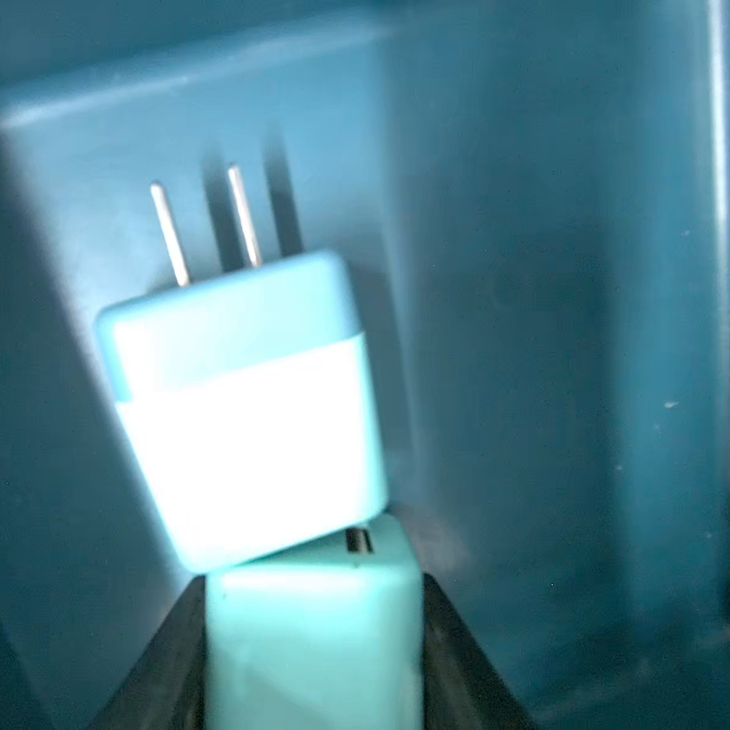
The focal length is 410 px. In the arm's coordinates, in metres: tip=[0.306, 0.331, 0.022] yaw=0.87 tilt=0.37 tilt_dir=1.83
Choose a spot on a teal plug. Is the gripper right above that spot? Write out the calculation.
Teal plug: at (314, 637)
Where the gripper would land: (312, 596)
Error right in the image ≈ -0.005 m
Error up in the image ≈ 0.009 m, after correcting for the viewing angle (in raw pixels, the point is below the landing spot)
Image right, in the arm's axes = (cos(yaw), sin(yaw)) = (cos(0.87), sin(0.87)) = (0.645, 0.764)
Image up, in the arm's axes = (-sin(yaw), cos(yaw)) = (-0.764, 0.645)
Move = error right × image right + error up × image up = -0.005 × (0.645, 0.764) + 0.009 × (-0.764, 0.645) = (-0.010, 0.002) m
Target = tip + move = (0.306, 0.331) + (-0.010, 0.002) = (0.296, 0.333) m
Distance to move = √((-0.010)² + 0.002²) = 0.010 m
Lined up (within 0.02 m)? 0.010 < 0.02, so yes
